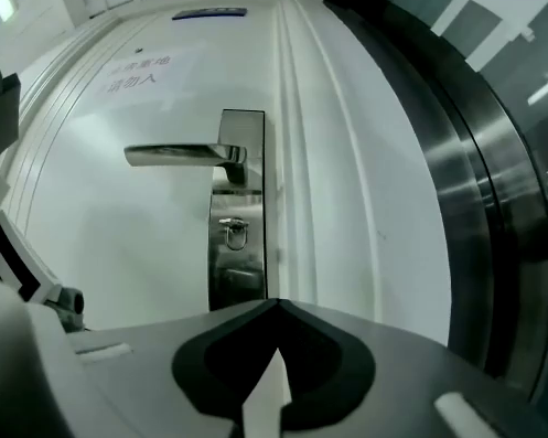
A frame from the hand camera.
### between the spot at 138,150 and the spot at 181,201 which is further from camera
The spot at 181,201.

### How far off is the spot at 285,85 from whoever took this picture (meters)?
0.253 meters.

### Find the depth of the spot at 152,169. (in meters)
0.209 meters.

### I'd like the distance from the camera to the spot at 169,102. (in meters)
0.237 meters.

